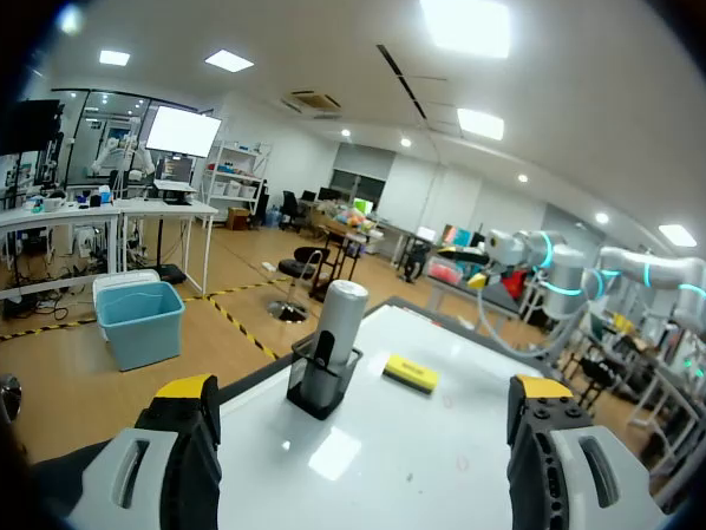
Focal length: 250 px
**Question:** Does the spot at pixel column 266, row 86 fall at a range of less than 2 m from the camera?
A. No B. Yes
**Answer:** A. No

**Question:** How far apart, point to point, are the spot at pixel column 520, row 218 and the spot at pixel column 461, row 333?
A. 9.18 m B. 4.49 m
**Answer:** B. 4.49 m

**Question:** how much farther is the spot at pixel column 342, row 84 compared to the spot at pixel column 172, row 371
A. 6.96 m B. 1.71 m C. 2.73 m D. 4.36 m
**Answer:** B. 1.71 m

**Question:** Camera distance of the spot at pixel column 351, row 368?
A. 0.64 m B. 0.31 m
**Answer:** B. 0.31 m

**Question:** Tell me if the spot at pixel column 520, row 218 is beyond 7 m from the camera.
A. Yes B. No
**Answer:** B. No

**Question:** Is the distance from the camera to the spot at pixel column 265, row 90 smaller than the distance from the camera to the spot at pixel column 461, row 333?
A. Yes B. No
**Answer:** B. No

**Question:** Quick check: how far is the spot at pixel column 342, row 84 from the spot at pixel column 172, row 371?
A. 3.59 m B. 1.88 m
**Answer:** A. 3.59 m

